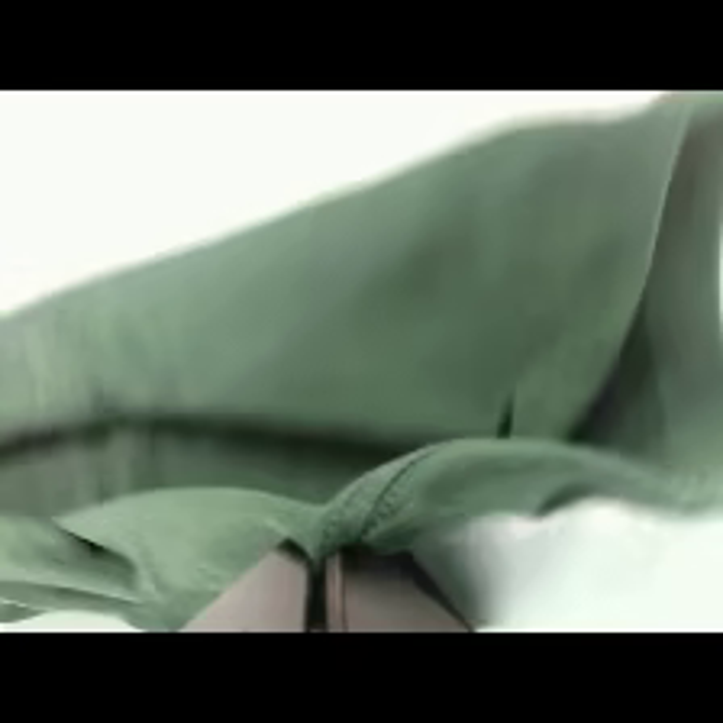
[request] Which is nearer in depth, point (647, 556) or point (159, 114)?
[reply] Point (647, 556).
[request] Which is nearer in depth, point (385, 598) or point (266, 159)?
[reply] Point (385, 598).
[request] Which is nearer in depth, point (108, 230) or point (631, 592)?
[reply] Point (631, 592).
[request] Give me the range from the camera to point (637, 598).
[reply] 277 millimetres.
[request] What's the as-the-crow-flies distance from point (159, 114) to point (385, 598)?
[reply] 322 millimetres.
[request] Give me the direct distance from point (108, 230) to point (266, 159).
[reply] 118 millimetres.
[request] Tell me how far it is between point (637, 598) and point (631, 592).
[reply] 3 millimetres.
